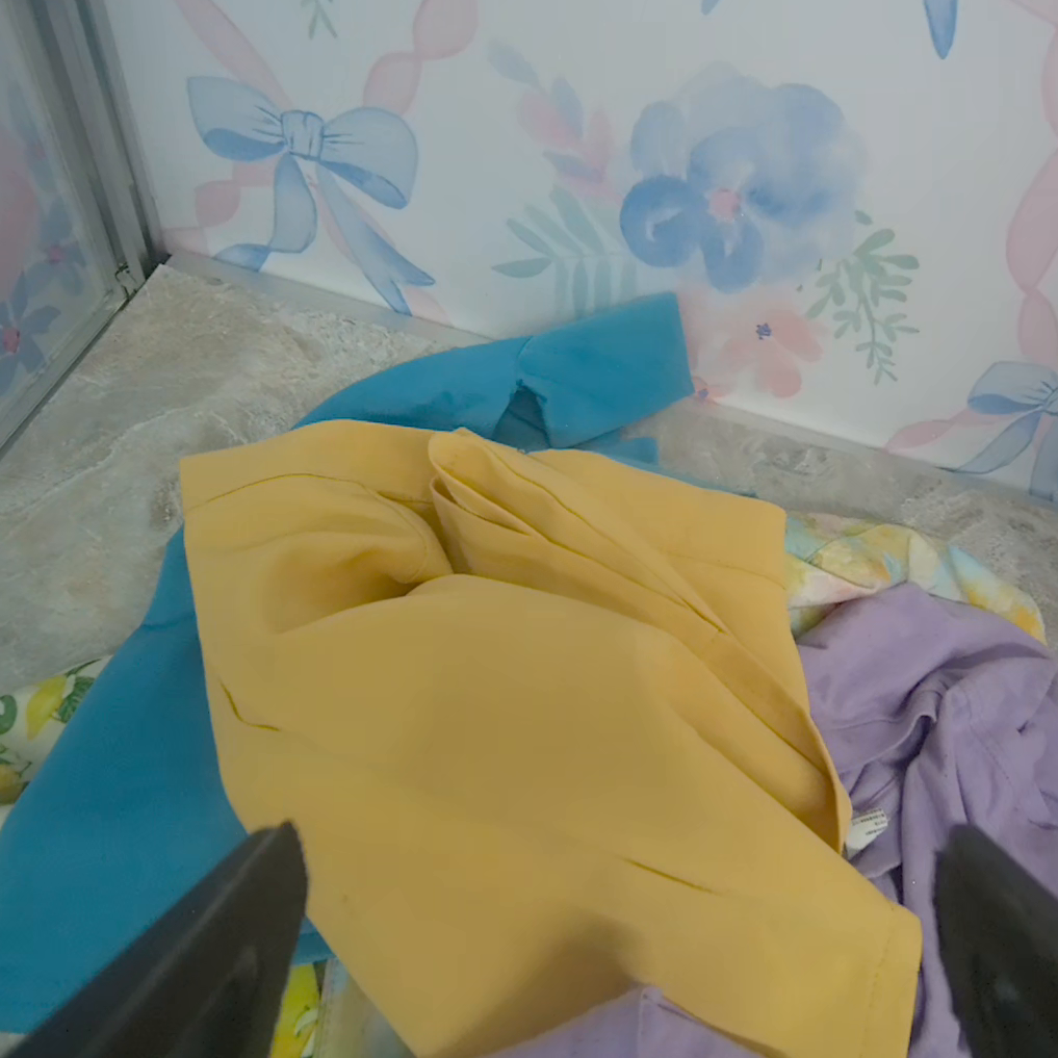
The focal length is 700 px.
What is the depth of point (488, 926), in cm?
22.6
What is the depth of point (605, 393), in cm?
47.8
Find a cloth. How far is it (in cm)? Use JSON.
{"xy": [504, 661], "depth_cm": 23.3}
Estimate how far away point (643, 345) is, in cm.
49.6
